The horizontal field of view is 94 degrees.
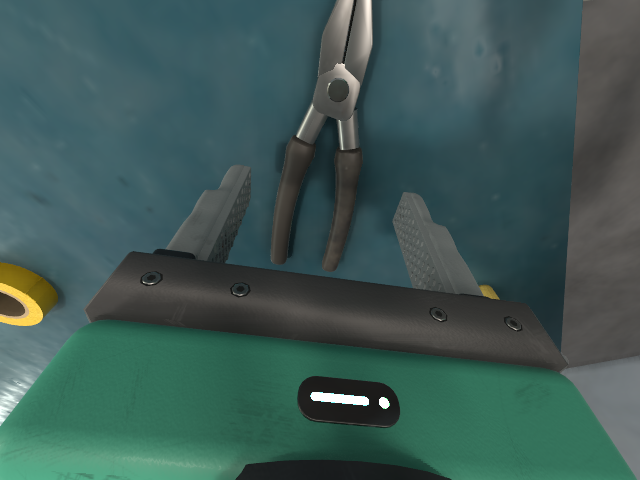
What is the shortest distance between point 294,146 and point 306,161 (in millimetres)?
11

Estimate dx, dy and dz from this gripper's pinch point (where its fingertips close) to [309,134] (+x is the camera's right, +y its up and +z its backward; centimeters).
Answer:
(-0.9, 3.6, -0.7)

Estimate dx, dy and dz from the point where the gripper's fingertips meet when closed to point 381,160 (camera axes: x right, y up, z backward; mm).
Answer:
(36, 27, -29)

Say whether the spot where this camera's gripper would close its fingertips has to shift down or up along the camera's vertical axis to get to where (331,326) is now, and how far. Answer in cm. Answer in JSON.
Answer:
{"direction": "down", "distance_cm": 4.4}

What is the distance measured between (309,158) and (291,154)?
0.011 meters

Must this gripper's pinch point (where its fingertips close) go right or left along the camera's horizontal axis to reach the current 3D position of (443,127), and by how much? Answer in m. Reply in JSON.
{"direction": "right", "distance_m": 0.071}

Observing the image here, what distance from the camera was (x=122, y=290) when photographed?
0.218 feet

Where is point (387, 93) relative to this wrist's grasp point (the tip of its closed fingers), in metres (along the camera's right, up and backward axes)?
(0.035, 0.058, -0.004)

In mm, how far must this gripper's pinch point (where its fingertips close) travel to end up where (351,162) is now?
30

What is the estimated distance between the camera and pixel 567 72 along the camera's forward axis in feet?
0.523

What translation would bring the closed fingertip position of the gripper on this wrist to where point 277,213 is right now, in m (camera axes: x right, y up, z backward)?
(-0.032, -0.006, -0.039)

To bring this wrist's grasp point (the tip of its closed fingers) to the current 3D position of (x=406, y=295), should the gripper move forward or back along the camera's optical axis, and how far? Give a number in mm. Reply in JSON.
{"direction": "back", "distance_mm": 83}

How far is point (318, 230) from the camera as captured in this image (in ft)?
0.743

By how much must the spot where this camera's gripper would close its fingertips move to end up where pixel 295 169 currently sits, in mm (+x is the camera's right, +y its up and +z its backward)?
(-18, 18, -18)

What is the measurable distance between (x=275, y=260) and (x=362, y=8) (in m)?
0.162

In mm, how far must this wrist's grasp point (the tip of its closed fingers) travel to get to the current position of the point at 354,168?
30

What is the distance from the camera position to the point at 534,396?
6.2 centimetres

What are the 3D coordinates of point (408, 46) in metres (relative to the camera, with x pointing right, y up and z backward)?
(0.046, 0.100, -0.154)

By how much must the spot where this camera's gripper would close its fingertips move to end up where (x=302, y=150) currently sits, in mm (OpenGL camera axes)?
(-13, 27, -10)

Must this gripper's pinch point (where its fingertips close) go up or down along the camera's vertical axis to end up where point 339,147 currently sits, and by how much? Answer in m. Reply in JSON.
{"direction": "up", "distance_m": 0.031}
